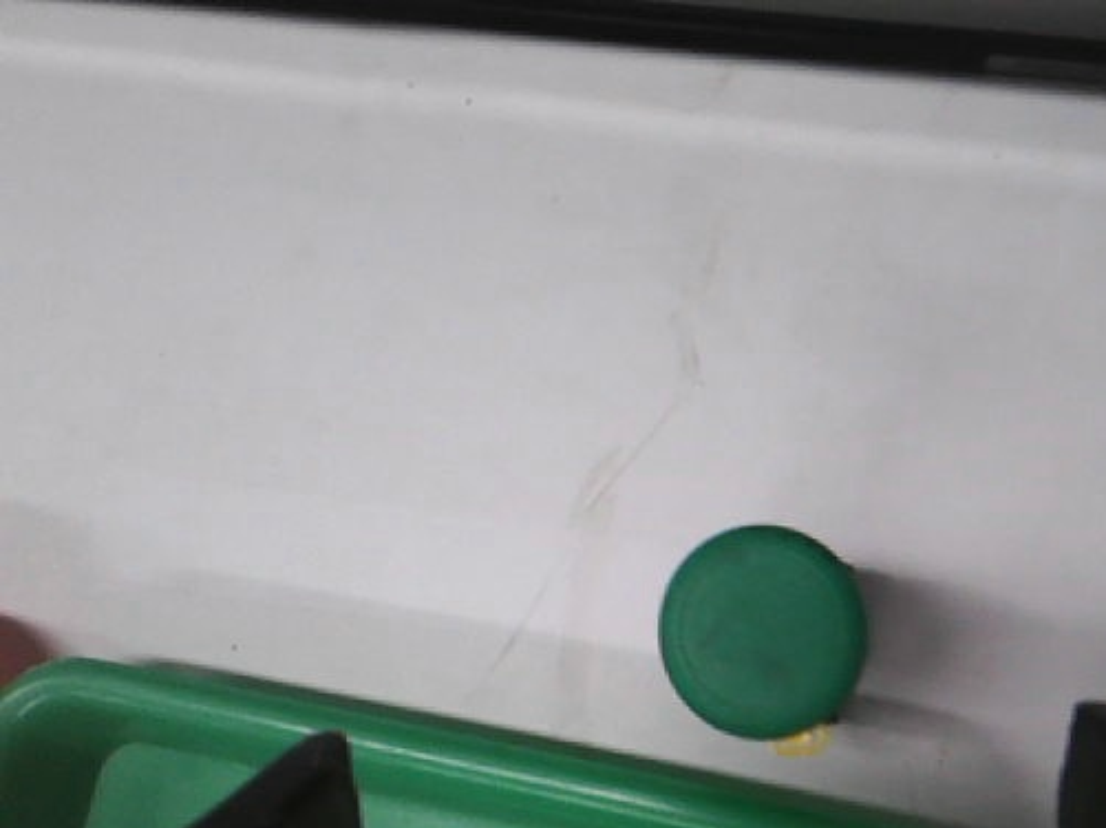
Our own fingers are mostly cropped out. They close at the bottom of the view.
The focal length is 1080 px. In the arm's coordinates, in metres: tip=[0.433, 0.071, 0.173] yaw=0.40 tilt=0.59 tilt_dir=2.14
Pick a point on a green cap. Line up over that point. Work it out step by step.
Green cap: at (767, 630)
Spot straight below the gripper: (796, 770)
Gap right in the image: about -0.001 m
Gap up in the image: about 0.026 m
Image right, in the arm's axes = (cos(yaw), sin(yaw)) = (cos(0.40), sin(0.40)) = (0.921, 0.389)
Image up, in the arm's axes = (-sin(yaw), cos(yaw)) = (-0.389, 0.921)
Move = gap right * image right + gap up * image up = -0.001 * (0.921, 0.389) + 0.026 * (-0.389, 0.921) = (-0.011, 0.024) m
Goal = tip + move = (0.433, 0.071) + (-0.011, 0.024) = (0.422, 0.095) m
Distance to move = sqrt((-0.011)^2 + 0.024^2) = 0.026 m
Lined up before moving (within 0.02 m)? 0.026 >= 0.02, so no
